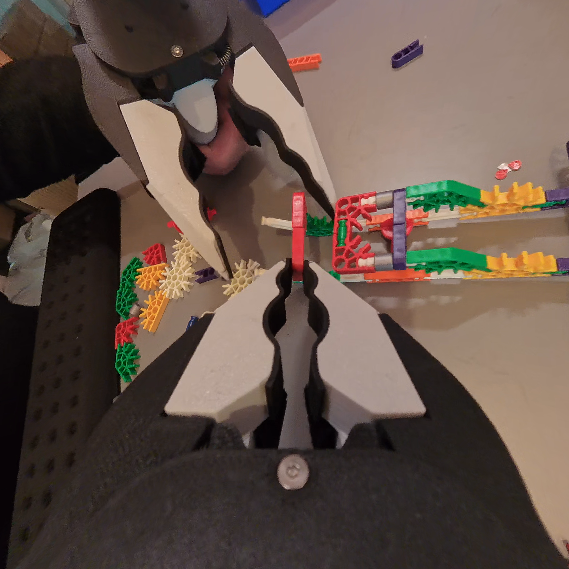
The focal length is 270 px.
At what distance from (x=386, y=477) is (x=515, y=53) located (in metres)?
0.28

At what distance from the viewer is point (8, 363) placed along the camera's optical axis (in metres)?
0.27

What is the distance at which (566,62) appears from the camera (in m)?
0.16

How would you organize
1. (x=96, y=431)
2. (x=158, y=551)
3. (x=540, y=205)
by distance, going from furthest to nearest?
1. (x=540, y=205)
2. (x=96, y=431)
3. (x=158, y=551)

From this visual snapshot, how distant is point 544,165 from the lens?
15.1cm

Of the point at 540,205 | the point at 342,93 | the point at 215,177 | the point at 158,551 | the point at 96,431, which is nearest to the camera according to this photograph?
the point at 158,551

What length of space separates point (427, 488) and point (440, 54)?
0.29m

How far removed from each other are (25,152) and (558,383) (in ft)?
1.33

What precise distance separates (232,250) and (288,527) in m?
0.21

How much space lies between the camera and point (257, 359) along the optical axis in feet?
0.25

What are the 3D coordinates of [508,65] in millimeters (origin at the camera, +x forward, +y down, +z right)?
(179, -151, 156)

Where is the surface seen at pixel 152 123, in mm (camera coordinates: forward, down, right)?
(143, -83, -67)

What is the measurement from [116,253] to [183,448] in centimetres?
29.9

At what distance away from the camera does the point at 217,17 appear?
143 millimetres

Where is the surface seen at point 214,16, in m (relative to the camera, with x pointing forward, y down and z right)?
(0.143, -0.139, -0.036)

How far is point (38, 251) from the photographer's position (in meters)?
2.10

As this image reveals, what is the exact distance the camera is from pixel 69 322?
0.27 meters

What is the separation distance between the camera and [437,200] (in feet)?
0.46

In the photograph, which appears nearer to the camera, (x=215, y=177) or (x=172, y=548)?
(x=172, y=548)

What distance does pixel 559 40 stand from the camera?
16.9cm

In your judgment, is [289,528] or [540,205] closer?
[289,528]

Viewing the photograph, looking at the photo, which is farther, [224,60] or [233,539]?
[224,60]

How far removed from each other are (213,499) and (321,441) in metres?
0.13
